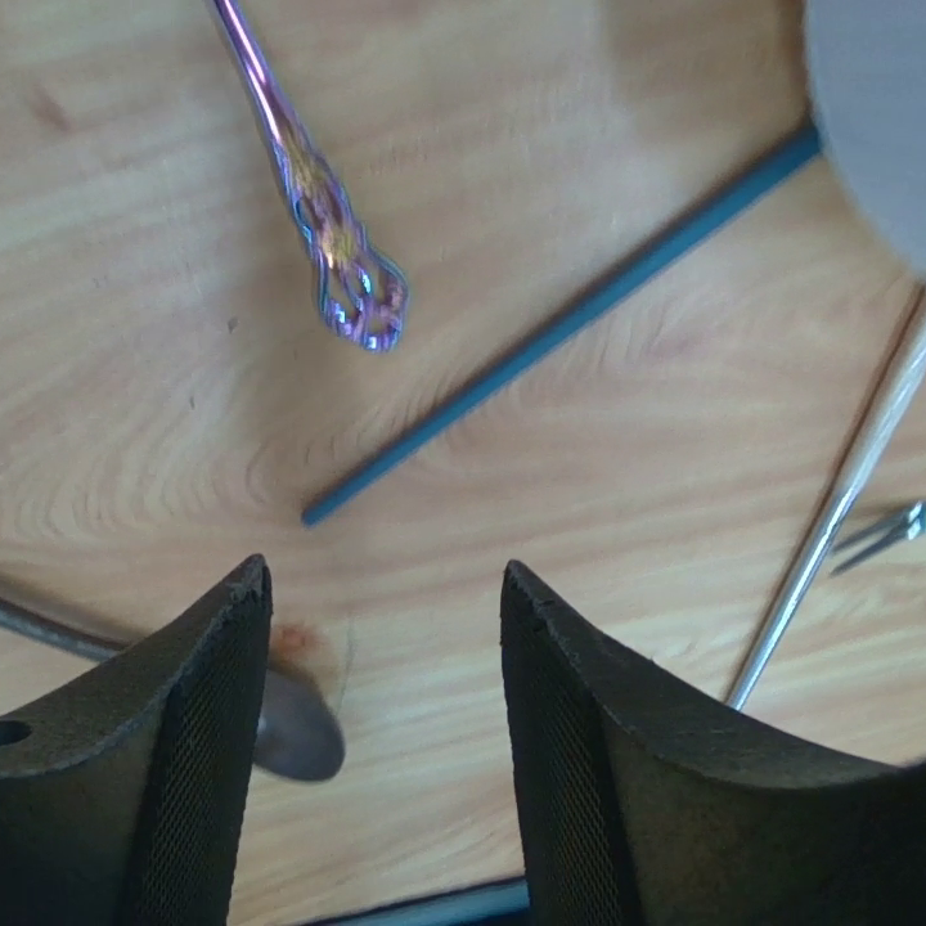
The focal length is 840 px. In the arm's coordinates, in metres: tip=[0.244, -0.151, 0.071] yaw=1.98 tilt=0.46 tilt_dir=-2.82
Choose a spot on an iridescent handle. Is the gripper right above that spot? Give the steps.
Iridescent handle: pixel (362, 293)
Spot straight below the gripper: (375, 441)
Error right in the image ~ -0.003 m
Error up in the image ~ 0.037 m
Image right, in the arm's axes = (cos(yaw), sin(yaw)) = (cos(1.98), sin(1.98)) = (-0.398, 0.917)
Image up, in the arm's axes = (-sin(yaw), cos(yaw)) = (-0.917, -0.398)
Move = error right * image right + error up * image up = -0.003 * (-0.398, 0.917) + 0.037 * (-0.917, -0.398) = (-0.033, -0.017) m
Goal = tip + move = (0.244, -0.151) + (-0.033, -0.017) = (0.211, -0.168) m
Distance to move = sqrt((-0.033)**2 + (-0.017)**2) = 0.037 m
Lined up (within 0.02 m)? 0.037 >= 0.02, so no
